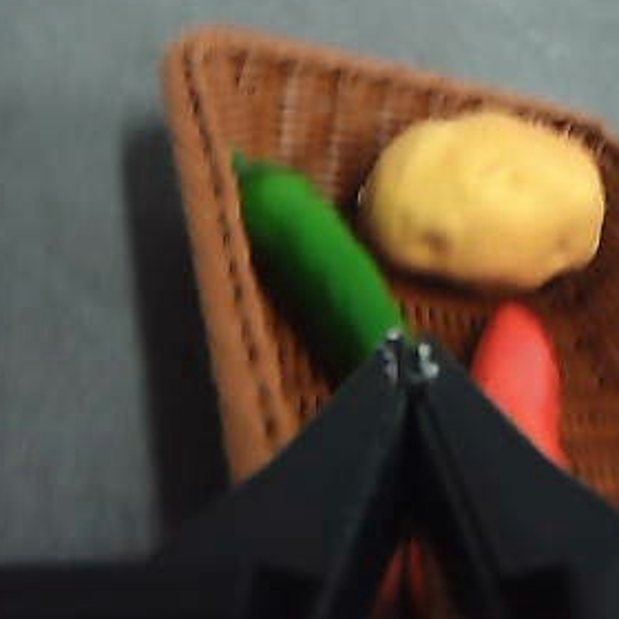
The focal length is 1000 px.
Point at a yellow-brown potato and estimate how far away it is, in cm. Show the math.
Position in the image: (485, 200)
Edge pixels: (371, 170), (601, 227)
Span in pixels = √((601 − 371)² + (227 − 170)²) = 237 px
Physical span ≈ 8.5 cm
Depth = focal length × physical span / span in pixels = 1000 × 8.5 / 237 = 35.9 cm
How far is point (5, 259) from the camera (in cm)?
30.3
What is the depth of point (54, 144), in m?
0.36
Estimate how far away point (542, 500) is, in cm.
8.8
